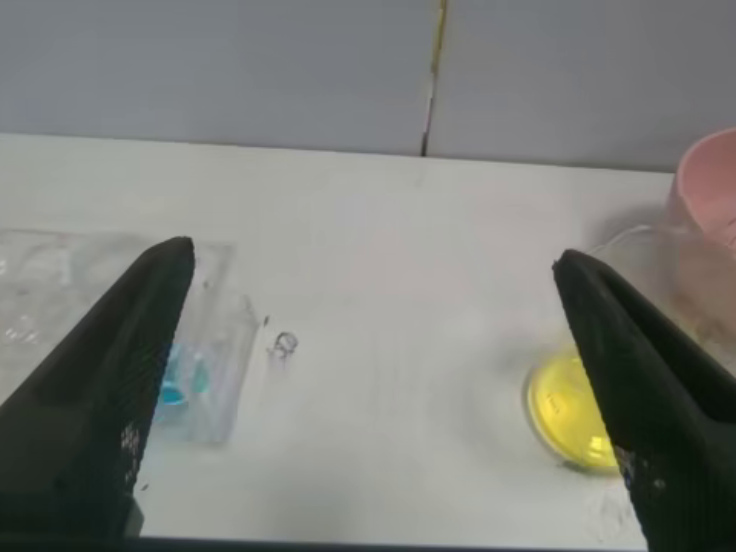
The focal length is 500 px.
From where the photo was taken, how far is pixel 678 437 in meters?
0.080

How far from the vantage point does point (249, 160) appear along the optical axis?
0.415m

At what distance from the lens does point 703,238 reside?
0.883ft

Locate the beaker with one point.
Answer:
[643,273]

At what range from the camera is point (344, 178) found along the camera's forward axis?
1.318ft

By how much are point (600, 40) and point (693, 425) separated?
0.331 m

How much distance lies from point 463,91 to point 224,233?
0.205 m

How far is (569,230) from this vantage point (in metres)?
0.371

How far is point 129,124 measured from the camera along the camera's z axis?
416mm

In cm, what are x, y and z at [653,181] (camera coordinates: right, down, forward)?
(22.4, -7.4, 40.6)

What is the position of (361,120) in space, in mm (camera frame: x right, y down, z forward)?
(-6, -124, 398)

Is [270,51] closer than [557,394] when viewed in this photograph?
No

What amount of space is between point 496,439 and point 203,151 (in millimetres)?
325

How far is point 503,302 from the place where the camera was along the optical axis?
32.8cm

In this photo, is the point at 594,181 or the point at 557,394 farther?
the point at 594,181

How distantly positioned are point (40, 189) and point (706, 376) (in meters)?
0.456

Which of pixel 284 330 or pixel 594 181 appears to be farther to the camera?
pixel 594 181

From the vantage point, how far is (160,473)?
0.250 m
